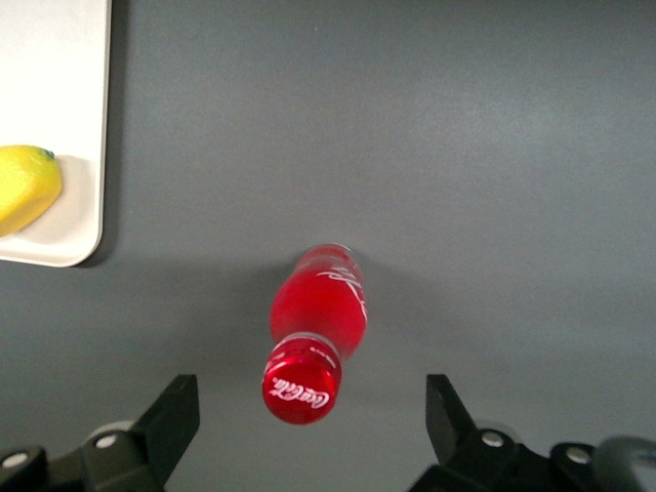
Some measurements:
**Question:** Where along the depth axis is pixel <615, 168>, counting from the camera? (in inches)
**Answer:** 11.9 inches

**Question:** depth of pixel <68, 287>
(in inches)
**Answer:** 12.8 inches

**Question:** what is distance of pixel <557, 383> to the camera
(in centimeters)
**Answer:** 32.8 centimeters

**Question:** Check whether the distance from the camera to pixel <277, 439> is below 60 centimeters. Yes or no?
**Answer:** yes

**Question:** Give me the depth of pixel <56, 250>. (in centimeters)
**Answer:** 31.9 centimeters

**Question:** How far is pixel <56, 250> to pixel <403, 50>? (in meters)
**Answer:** 0.316 meters

